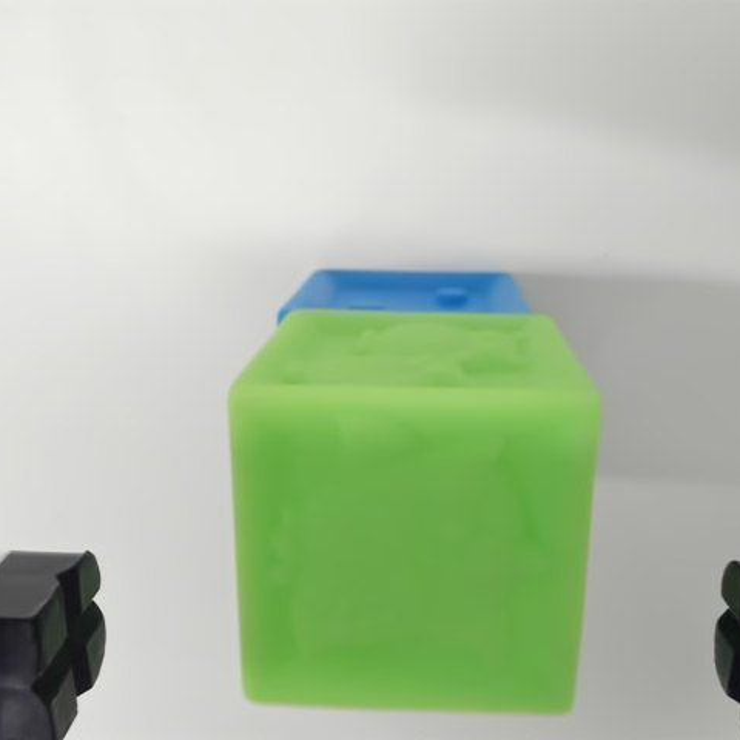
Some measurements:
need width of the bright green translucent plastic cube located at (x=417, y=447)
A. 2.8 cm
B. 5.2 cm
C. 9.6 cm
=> B
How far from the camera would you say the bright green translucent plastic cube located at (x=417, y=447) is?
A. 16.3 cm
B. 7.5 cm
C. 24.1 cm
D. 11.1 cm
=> D
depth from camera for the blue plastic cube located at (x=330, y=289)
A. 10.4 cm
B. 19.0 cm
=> B
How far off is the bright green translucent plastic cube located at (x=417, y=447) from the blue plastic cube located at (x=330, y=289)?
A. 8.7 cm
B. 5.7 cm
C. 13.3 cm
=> A
